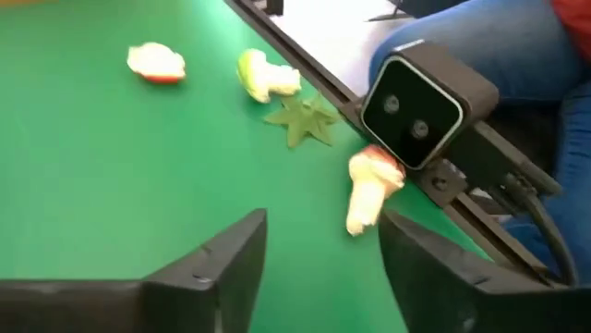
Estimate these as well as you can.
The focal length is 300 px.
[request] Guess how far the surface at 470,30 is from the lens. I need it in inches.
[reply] 17.8 inches
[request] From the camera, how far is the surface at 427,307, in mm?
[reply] 74 millimetres
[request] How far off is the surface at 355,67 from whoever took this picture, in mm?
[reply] 1464 millimetres
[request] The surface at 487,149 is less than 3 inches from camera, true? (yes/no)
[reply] no
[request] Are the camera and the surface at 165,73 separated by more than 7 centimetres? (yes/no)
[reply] yes
